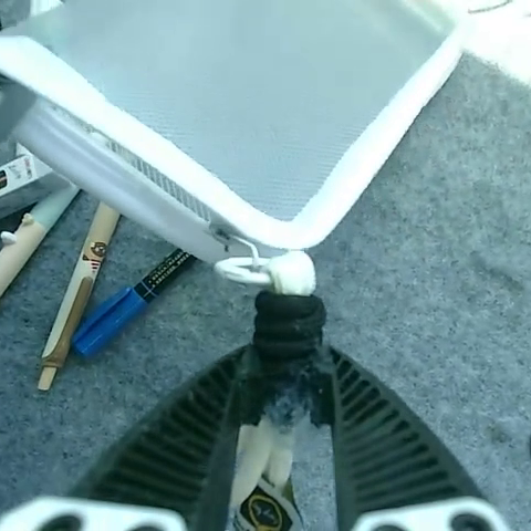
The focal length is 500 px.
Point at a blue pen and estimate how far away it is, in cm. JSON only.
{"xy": [128, 303], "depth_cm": 24.5}
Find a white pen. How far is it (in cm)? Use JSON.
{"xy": [20, 243], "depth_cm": 24.3}
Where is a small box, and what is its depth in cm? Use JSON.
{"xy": [13, 187], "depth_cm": 23.3}
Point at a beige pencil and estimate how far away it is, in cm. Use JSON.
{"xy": [104, 221], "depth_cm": 25.1}
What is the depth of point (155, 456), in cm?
8.8
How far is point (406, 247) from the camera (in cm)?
27.3
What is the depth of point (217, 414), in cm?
10.2
